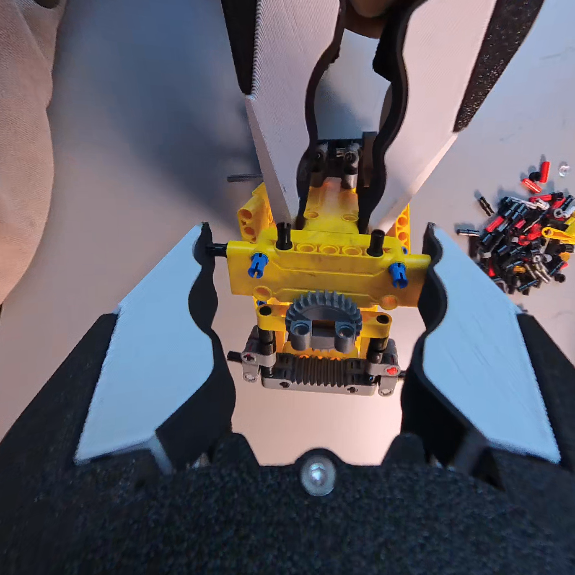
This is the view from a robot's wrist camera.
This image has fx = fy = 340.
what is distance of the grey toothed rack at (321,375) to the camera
Along the camera's viewing axis, the grey toothed rack at (321,375) is 0.153m out.
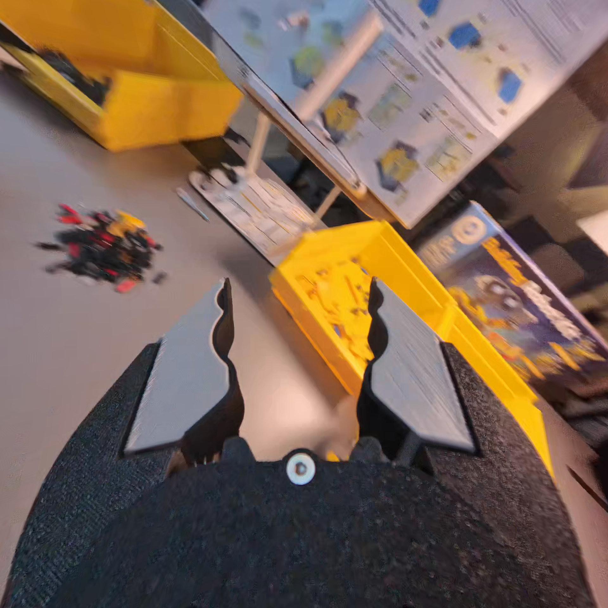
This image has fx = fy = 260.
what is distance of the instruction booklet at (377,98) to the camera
Along the camera's viewing axis, the instruction booklet at (377,98) is 0.298m out.
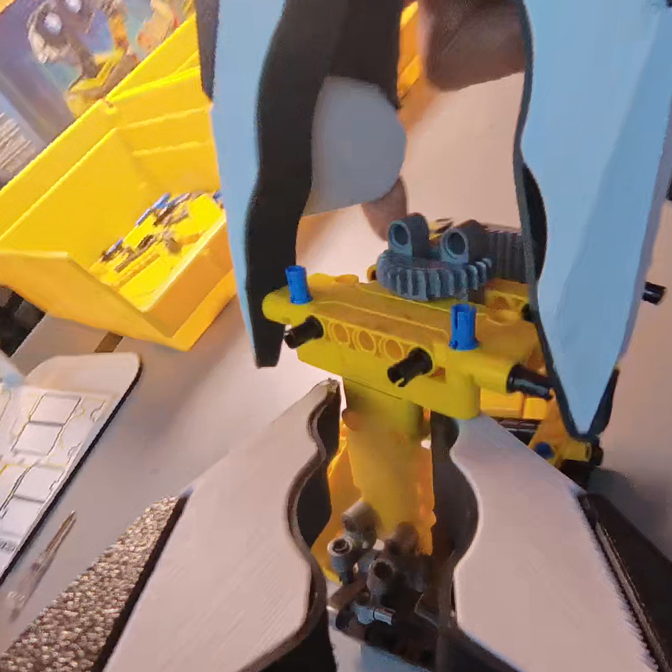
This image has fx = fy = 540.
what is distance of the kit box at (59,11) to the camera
Along the camera's viewing axis, the kit box at (59,11) is 0.623m out.
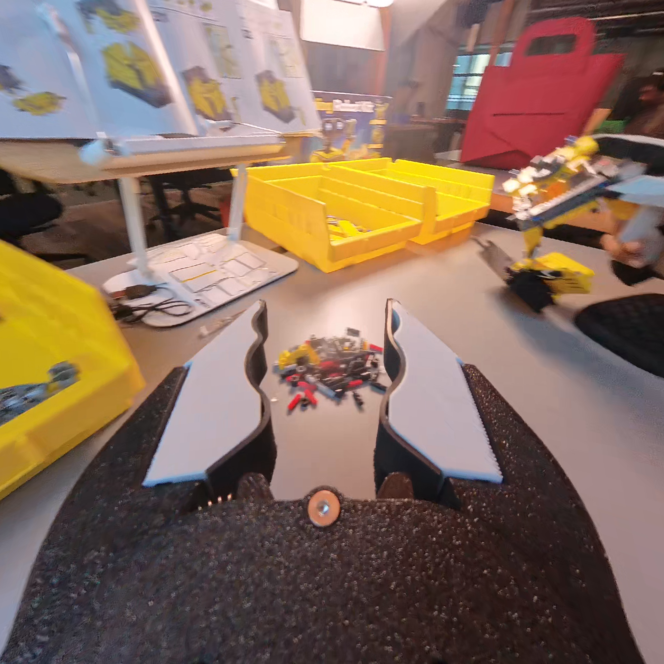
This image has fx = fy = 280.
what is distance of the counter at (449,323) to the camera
Along the camera's viewing axis, the counter at (449,323) is 0.334m out.
